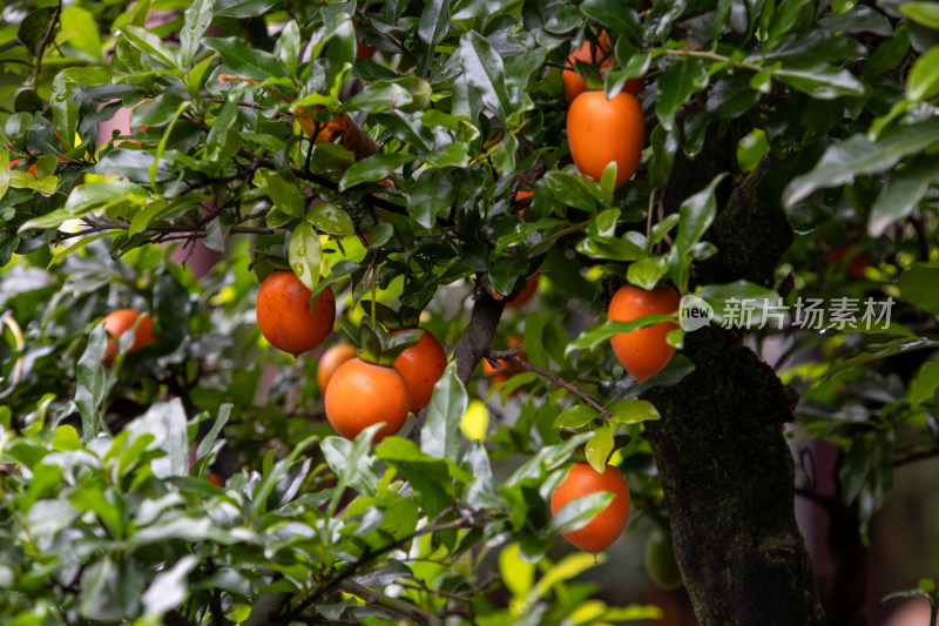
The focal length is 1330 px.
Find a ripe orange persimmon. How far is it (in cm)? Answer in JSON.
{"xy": [606, 134], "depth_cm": 61.5}
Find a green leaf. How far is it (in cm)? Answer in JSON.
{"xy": [90, 383], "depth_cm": 67.6}
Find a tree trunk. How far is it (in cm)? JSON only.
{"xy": [733, 425], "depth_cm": 79.9}
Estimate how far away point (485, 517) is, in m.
0.585
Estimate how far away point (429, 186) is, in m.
0.631
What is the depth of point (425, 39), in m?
0.681
